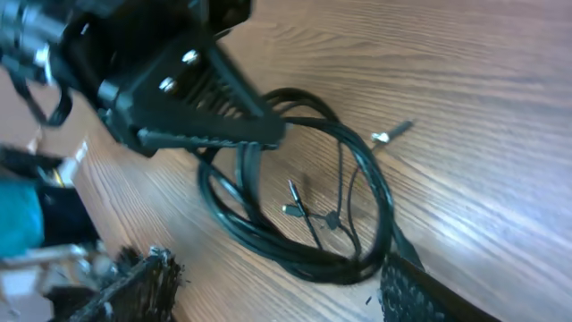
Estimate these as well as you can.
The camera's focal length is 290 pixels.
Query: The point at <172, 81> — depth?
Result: 14.6 centimeters.
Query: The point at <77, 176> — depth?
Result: 78.5 centimeters.
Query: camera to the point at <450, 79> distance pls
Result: 31.1 centimeters.
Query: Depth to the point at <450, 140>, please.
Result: 29.5 centimeters.
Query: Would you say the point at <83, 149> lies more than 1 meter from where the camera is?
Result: No.
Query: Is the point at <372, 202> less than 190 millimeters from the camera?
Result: No.
